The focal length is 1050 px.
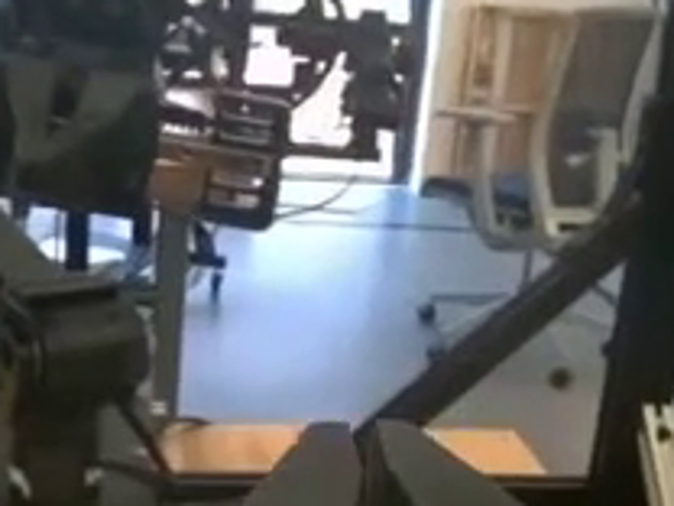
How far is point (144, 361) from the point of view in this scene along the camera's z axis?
2.034 feet

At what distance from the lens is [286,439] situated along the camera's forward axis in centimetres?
80.3

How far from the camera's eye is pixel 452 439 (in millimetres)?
826

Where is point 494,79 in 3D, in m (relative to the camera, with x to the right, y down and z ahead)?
(0.623, -0.694, 4.288)

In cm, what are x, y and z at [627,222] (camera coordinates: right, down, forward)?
(17.0, -1.8, 63.2)

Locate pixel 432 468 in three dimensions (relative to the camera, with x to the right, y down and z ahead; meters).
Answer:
(0.008, 0.019, 0.092)

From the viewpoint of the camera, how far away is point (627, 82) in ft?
9.804

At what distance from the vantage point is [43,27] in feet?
1.673

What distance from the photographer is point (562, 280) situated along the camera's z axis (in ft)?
2.091

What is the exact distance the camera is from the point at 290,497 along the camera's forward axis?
84 mm

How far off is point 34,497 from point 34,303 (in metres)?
0.120

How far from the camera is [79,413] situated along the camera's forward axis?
0.619 m

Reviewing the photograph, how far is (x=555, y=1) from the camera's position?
13.860ft
